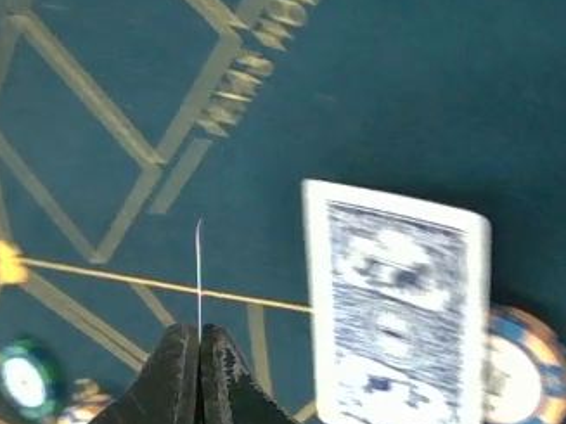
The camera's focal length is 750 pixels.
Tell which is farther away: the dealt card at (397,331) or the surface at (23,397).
Of the dealt card at (397,331) and the surface at (23,397), the one farther from the camera is the surface at (23,397).
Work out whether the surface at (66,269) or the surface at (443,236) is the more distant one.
Between the surface at (66,269) and the surface at (443,236), the object deeper in the scene is the surface at (66,269).
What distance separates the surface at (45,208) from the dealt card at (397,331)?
The distance of the surface at (45,208) from the dealt card at (397,331) is about 6.7 inches.
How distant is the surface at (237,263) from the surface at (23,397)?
The actual distance between the surface at (23,397) and the surface at (237,263) is close to 6.5 inches.
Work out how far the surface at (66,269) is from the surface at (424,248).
A straight line from the surface at (66,269) to the surface at (424,248) would be 6.9 inches long.
